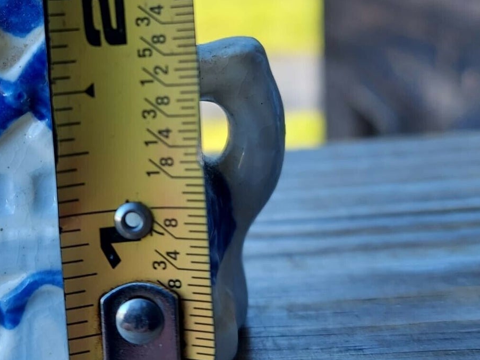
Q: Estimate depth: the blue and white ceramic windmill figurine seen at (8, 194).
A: 0.121 meters.
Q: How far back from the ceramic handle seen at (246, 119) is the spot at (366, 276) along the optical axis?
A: 0.025 meters.
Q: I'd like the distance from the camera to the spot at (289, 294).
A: 0.148 meters.
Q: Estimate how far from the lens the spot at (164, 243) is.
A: 0.110 meters.
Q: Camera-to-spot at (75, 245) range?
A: 0.109 meters.
